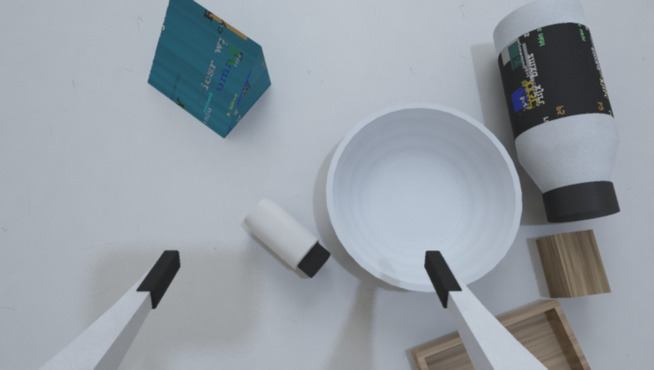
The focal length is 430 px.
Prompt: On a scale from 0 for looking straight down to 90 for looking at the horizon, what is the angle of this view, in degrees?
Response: 15

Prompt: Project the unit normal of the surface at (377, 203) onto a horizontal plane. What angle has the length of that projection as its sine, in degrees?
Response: 0

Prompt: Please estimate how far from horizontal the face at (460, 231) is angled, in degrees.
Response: 23

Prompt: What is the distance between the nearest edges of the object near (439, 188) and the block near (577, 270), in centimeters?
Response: 2

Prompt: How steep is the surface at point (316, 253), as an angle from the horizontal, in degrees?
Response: 0

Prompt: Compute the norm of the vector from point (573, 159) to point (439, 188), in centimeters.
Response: 6

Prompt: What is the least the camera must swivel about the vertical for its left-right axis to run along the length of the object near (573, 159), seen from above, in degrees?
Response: 85

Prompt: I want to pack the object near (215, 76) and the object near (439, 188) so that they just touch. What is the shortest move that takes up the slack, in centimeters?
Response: 6

